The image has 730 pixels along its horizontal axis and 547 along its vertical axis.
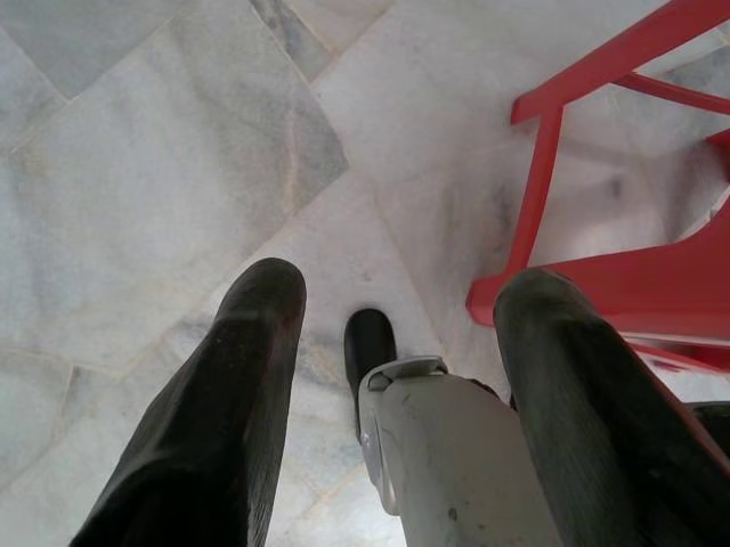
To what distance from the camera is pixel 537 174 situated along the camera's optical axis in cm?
54.3

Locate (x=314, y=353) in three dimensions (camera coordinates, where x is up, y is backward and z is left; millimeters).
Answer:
(-112, -650, 77)

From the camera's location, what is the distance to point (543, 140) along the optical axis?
21.66 inches

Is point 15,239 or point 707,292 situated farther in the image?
point 15,239

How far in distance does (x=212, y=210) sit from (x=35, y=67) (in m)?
0.32

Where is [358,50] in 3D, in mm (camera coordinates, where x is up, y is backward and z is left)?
(323, -657, 14)

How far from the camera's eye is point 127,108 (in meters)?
0.64

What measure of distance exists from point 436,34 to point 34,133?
0.59 meters

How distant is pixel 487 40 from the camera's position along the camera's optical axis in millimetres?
667

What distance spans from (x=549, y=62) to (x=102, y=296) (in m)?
0.73

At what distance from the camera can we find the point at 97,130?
64.1 cm

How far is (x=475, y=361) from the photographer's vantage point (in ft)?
2.17

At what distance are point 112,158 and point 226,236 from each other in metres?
0.19

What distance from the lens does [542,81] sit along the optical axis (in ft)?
2.20

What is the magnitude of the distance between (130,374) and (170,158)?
0.31 meters

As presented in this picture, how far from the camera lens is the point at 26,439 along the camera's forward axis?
63.5 centimetres

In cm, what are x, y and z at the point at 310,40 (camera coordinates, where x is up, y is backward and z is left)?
(33.7, -65.4, 8.3)

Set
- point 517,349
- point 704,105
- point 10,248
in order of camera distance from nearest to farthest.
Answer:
1. point 517,349
2. point 704,105
3. point 10,248

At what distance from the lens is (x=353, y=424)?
652 mm

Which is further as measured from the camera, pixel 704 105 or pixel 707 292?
pixel 704 105

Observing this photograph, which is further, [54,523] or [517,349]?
[54,523]

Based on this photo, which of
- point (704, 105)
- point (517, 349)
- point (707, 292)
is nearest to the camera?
point (517, 349)

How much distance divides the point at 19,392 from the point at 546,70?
0.88m
